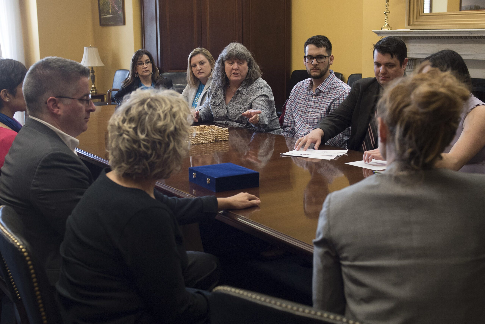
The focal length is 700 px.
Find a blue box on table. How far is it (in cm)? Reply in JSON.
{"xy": [223, 176], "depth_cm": 279.1}
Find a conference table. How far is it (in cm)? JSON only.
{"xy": [275, 187], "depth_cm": 284.9}
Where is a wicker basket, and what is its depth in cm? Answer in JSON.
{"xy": [208, 134], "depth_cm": 382.7}
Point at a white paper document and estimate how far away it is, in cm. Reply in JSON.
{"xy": [316, 153], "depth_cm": 347.3}
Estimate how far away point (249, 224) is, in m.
2.481
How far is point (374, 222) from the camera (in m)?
1.972
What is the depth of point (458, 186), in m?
1.980
